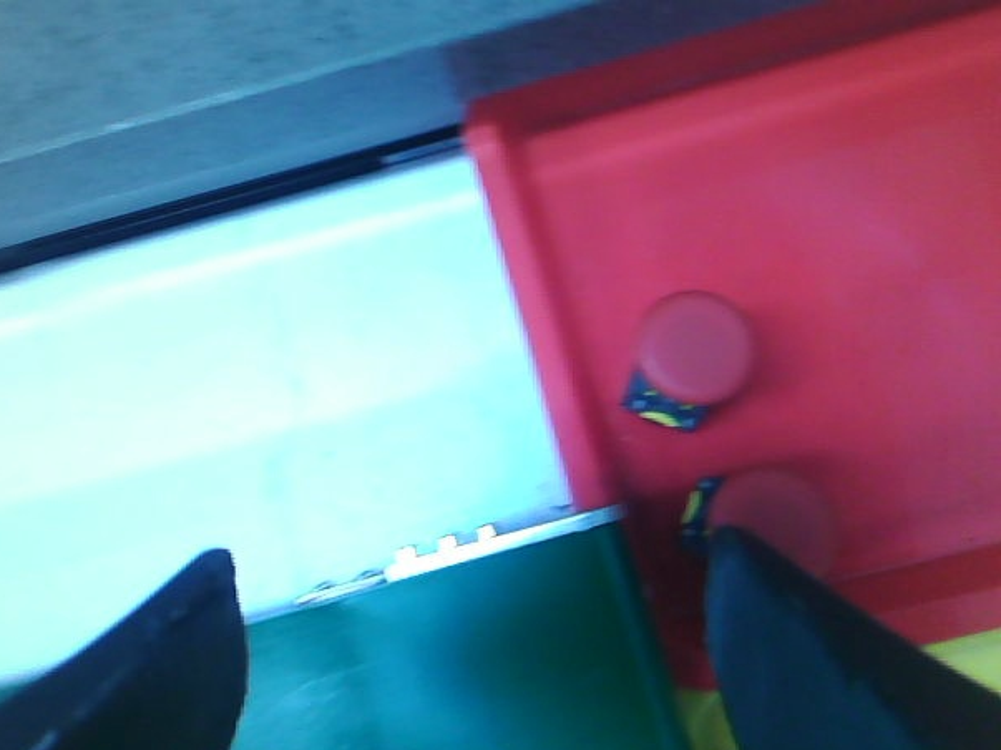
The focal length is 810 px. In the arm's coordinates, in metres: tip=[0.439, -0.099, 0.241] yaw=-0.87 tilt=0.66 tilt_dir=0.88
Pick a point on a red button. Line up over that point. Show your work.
Red button: pixel (696, 344)
Spot straight below the gripper: (542, 610)
Gap right in the picture ≈ 0.053 m
Gap up in the picture ≈ 0.080 m
Picture right, in the arm's axes = (cos(yaw), sin(yaw)) = (cos(-0.87), sin(-0.87)) = (0.645, -0.764)
Picture up, in the arm's axes = (-sin(yaw), cos(yaw)) = (0.764, 0.645)
Move = gap right × picture right + gap up × picture up = 0.053 × (0.645, -0.764) + 0.080 × (0.764, 0.645) = (0.095, 0.011) m
Target = tip + move = (0.439, -0.099) + (0.095, 0.011) = (0.534, -0.088) m
Distance to move = √(0.095² + 0.011²) = 0.096 m
Already lined up (within 0.02 m)? 0.096 ≥ 0.02, so no
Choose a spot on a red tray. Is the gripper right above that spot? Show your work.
Red tray: pixel (822, 189)
Spot straight below the gripper: (542, 610)
Gap right in the picture ≈ 0.120 m
Gap up in the picture ≈ 0.166 m
Picture right, in the arm's axes = (cos(yaw), sin(yaw)) = (cos(-0.87), sin(-0.87)) = (0.645, -0.764)
Picture up, in the arm's axes = (-sin(yaw), cos(yaw)) = (0.764, 0.645)
Move = gap right × picture right + gap up × picture up = 0.120 × (0.645, -0.764) + 0.166 × (0.764, 0.645) = (0.204, 0.015) m
Target = tip + move = (0.439, -0.099) + (0.204, 0.015) = (0.643, -0.084) m
Distance to move = √(0.204² + 0.015²) = 0.205 m
Lined up (within 0.02 m)? 0.205 ≥ 0.02, so no
